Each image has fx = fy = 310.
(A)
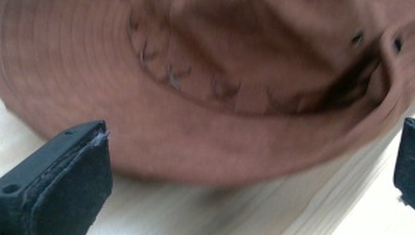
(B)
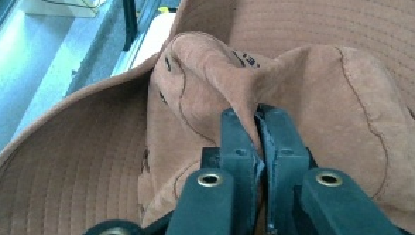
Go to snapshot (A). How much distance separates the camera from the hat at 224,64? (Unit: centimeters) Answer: 19.2
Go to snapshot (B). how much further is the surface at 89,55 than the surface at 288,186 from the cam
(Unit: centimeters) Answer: 141.2
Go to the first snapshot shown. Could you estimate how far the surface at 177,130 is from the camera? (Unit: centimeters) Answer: 17.8
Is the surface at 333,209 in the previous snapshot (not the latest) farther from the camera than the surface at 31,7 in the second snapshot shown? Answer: no
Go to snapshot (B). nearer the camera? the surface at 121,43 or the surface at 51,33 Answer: surface at 121,43
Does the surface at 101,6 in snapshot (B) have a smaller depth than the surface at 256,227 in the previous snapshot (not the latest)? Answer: no
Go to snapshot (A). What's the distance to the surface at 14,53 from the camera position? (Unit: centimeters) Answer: 18.6
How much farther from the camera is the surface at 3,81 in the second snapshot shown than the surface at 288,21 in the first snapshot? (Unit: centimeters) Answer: 148.7
